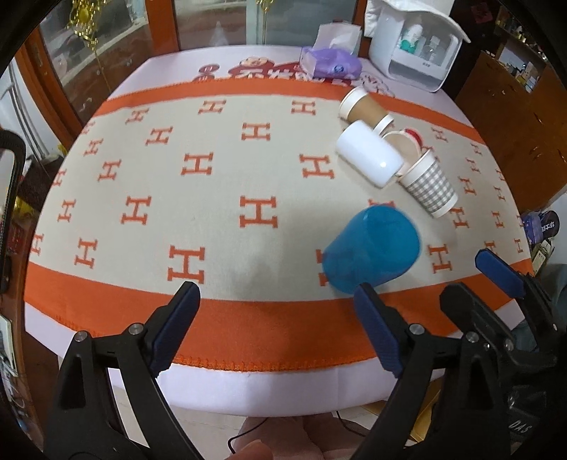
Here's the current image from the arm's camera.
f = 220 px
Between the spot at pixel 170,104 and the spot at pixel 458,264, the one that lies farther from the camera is the spot at pixel 170,104.
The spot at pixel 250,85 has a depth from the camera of 0.412 metres.
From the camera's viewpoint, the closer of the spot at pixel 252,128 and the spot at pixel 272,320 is the spot at pixel 272,320.
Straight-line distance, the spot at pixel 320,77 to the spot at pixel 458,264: 0.515 metres.
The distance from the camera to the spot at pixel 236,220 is 0.269 metres.
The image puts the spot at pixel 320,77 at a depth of 0.458 metres.
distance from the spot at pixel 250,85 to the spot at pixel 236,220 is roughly 0.334 metres
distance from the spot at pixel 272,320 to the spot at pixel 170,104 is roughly 0.452 metres
